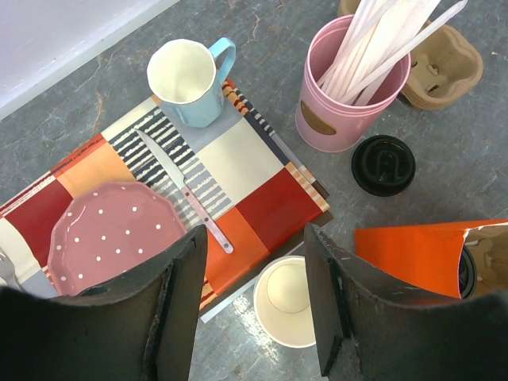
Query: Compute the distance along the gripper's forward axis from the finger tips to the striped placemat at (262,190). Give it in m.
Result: Approximately 0.206 metres.
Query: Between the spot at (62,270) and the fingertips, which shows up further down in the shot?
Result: The spot at (62,270) is further down in the shot.
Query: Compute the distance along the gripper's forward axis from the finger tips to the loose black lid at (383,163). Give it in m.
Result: Approximately 0.226 metres.
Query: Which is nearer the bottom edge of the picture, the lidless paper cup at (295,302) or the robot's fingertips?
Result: The lidless paper cup at (295,302) is closer to the bottom edge than the robot's fingertips.
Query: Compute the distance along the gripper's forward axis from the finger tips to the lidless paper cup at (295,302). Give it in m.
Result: Approximately 0.063 metres.
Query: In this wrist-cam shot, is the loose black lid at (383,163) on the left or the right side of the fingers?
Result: Pretty sure it's right.
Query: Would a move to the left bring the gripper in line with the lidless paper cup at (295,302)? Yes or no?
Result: no
